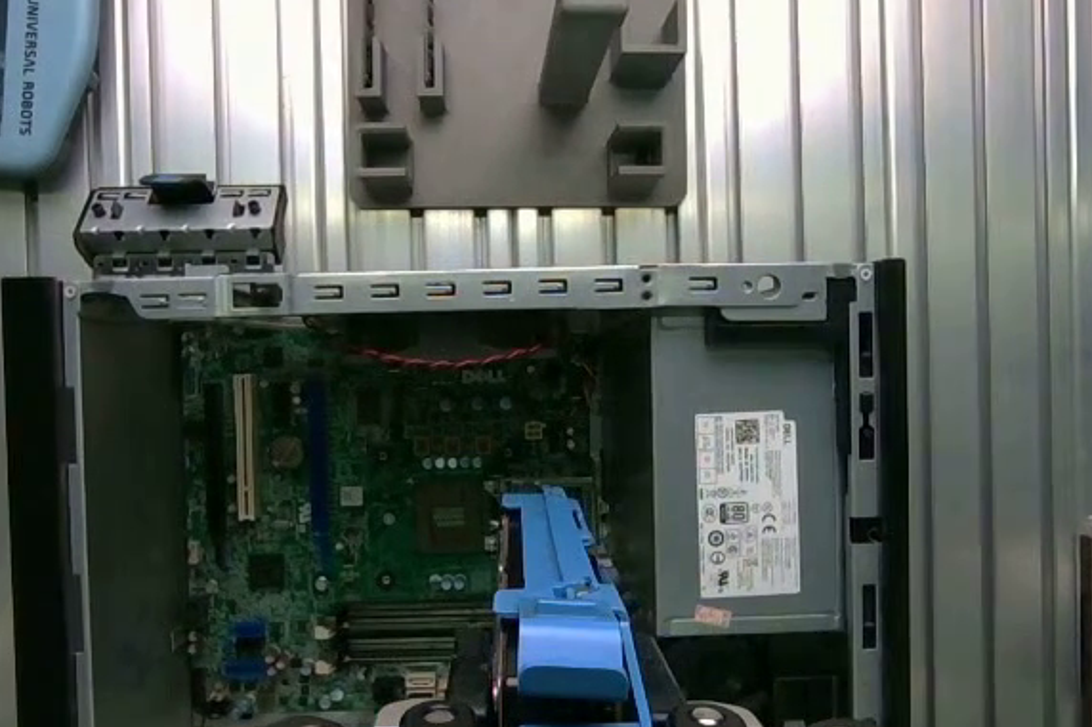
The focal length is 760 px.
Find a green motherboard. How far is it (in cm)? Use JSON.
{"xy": [352, 472], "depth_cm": 45.2}
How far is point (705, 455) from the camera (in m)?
0.315
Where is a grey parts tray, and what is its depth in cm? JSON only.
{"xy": [518, 29], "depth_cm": 46.3}
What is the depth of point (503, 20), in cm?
46.3
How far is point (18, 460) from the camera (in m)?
0.293
